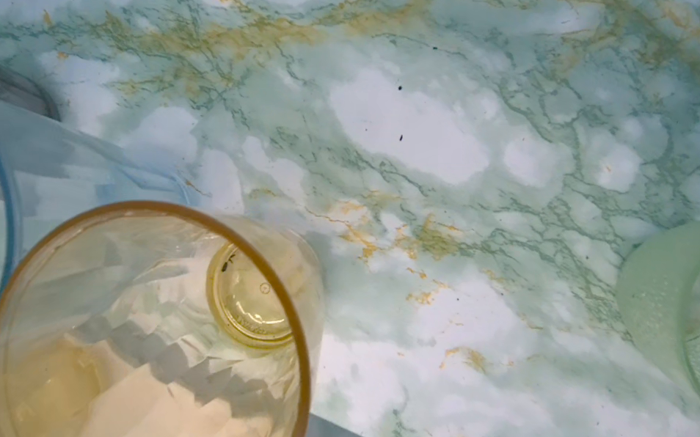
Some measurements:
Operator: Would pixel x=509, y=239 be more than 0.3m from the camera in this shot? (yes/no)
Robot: No
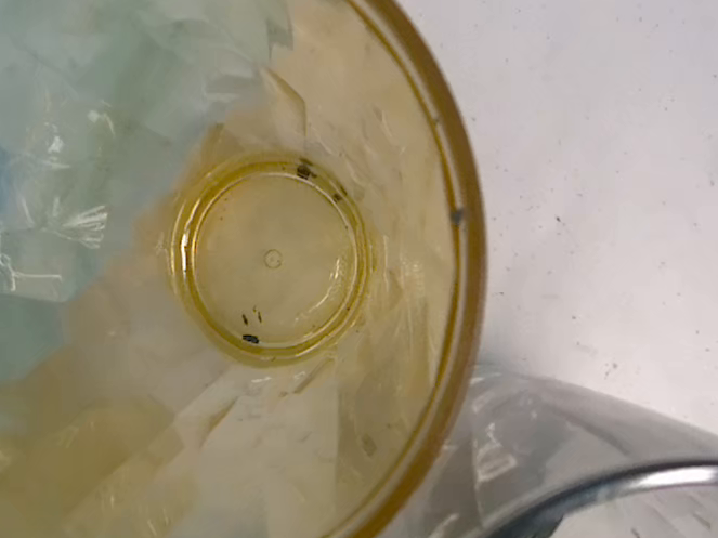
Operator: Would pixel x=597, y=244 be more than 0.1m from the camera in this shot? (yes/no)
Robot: Yes
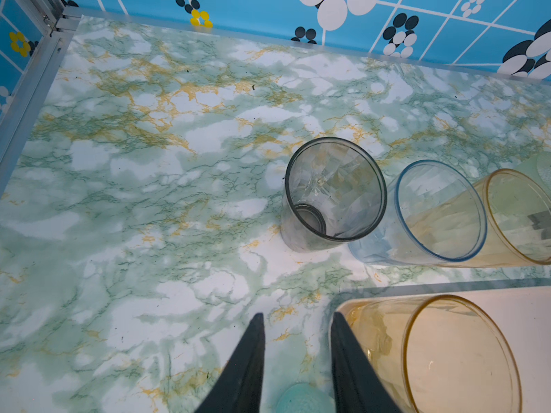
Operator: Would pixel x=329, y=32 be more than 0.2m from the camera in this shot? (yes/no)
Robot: Yes
